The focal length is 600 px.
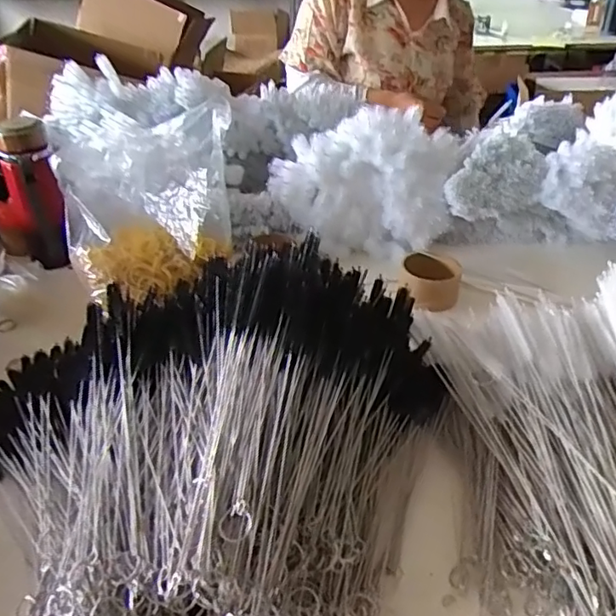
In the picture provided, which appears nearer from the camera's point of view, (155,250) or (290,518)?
(290,518)

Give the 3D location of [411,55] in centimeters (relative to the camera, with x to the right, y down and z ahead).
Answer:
(21.0, -51.2, 121.3)

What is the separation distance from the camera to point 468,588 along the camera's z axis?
475mm

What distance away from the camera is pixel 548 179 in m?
0.832

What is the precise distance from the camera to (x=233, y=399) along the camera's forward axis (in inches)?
19.79

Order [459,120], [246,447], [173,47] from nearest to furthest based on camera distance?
[246,447], [459,120], [173,47]

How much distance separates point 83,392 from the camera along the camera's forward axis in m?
0.558

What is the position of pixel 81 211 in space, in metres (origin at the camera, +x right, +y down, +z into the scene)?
(-0.282, -0.120, 0.744)

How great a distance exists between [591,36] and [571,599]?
220.5cm

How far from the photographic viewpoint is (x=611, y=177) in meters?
0.825

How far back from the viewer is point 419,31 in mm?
1212

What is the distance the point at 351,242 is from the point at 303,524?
503 mm

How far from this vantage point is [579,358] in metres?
0.560

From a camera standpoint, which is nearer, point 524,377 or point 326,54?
point 524,377

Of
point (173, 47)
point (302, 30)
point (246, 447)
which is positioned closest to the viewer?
point (246, 447)

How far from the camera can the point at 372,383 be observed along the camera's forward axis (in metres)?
0.562

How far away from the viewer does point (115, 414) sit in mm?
538

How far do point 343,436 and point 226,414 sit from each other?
0.104 metres

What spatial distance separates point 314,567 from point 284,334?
19.1 cm

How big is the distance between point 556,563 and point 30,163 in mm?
733

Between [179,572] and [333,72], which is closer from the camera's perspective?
[179,572]

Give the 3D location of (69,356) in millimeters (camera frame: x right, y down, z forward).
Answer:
(-255, 52, 639)

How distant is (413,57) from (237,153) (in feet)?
1.561
